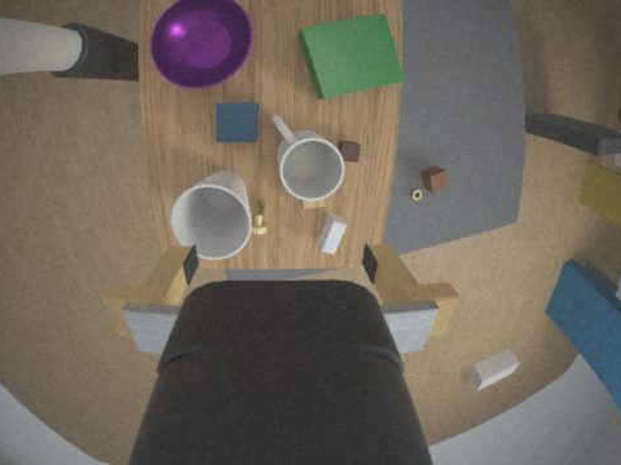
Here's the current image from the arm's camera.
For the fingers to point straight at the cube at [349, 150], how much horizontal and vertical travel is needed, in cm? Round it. right by 9 cm, up by 2 cm
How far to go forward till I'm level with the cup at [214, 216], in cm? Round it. 24 cm
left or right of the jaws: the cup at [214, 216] left
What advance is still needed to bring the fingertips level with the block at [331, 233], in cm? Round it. 24 cm
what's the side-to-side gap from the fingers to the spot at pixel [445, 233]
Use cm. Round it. right by 31 cm
